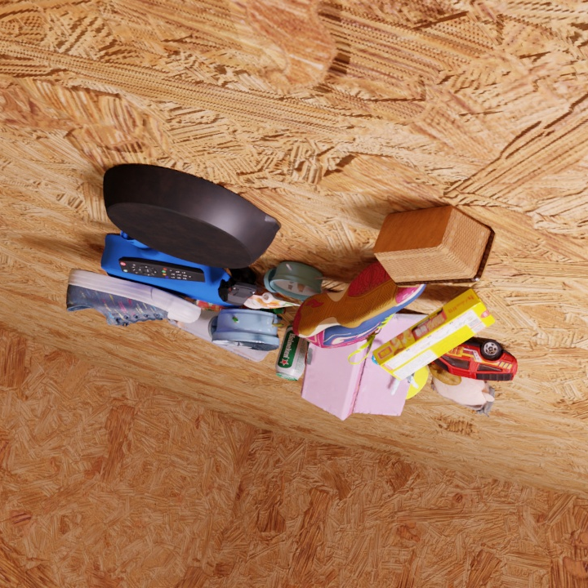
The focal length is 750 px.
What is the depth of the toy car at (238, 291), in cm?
111.4
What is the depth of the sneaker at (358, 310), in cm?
97.2
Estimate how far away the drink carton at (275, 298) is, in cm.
115.1
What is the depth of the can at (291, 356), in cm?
138.5
